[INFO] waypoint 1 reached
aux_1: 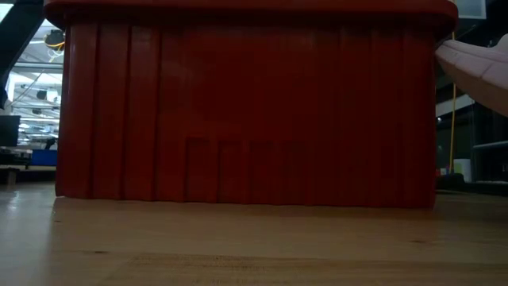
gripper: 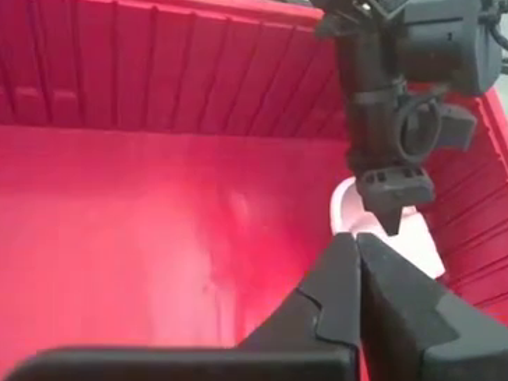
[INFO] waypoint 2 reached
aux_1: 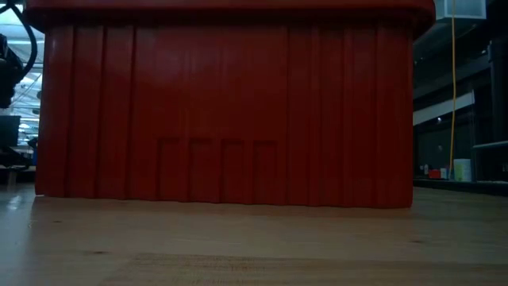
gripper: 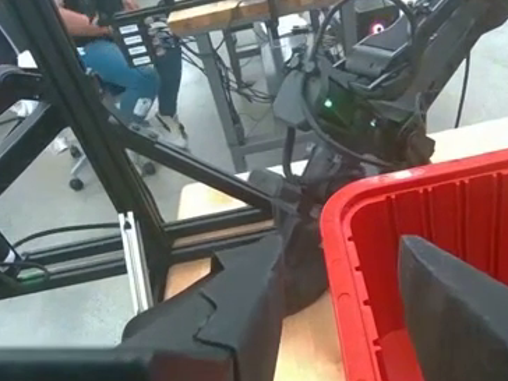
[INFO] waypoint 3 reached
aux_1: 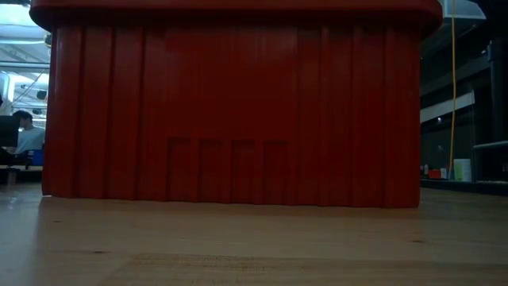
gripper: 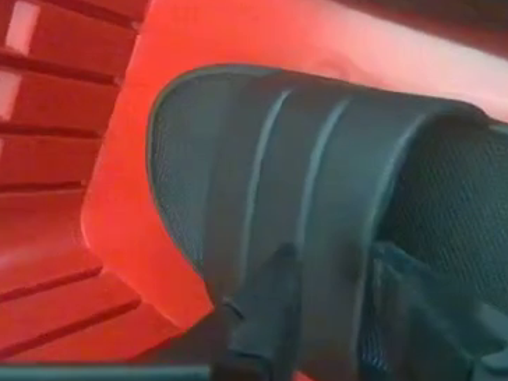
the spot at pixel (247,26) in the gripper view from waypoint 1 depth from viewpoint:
432 mm.
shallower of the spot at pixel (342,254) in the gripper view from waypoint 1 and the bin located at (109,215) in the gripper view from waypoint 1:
The spot at pixel (342,254) in the gripper view from waypoint 1.
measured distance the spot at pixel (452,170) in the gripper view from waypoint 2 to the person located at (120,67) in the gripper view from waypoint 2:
1803 mm.
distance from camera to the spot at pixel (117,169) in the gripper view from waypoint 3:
261 mm.
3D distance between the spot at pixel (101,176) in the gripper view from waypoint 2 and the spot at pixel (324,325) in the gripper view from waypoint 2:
322 mm.
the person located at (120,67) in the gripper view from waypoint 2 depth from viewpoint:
1949 mm.
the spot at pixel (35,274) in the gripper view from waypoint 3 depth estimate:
245 mm.
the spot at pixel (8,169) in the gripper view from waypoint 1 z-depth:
501 mm.
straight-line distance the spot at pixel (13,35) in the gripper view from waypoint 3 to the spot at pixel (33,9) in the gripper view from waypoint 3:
14 mm.
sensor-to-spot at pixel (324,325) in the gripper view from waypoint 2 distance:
524 mm.
